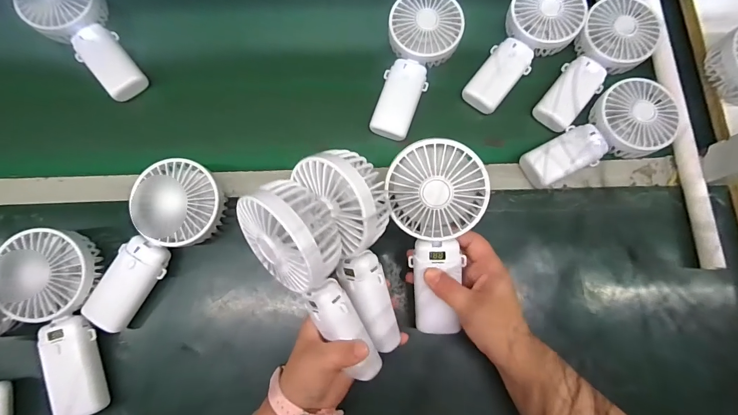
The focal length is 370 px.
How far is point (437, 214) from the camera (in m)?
0.326
